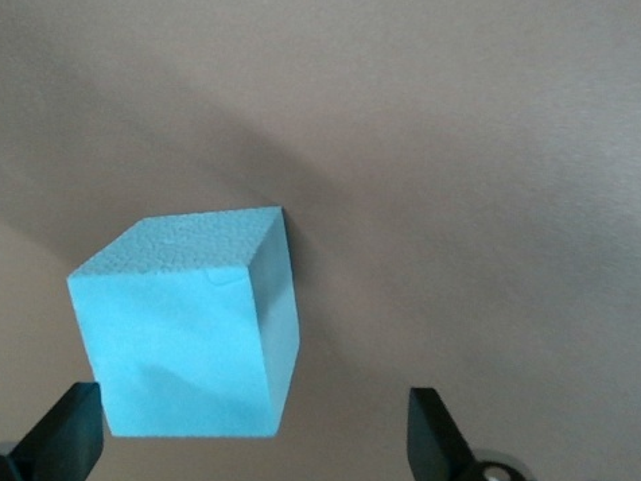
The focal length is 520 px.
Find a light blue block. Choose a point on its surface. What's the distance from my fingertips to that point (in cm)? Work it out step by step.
Where the fingertips would meet: pixel (255, 413), depth ≈ 16.4 cm
Light blue block: pixel (186, 303), depth ≈ 15.8 cm
Ahead = object depth − fingertip depth = 15.8 − 16.4 = -0.6 cm
Right of the fingertips ≈ -2.0 cm
Down from the fingertips ≈ -3.6 cm
Total distance = √(ahead² + right² + down²) = √((-0.6)² + (-2.0)² + (-3.6)²) = 4.2 cm
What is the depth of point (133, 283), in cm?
15.8
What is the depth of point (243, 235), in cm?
17.8
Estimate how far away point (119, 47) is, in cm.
19.3
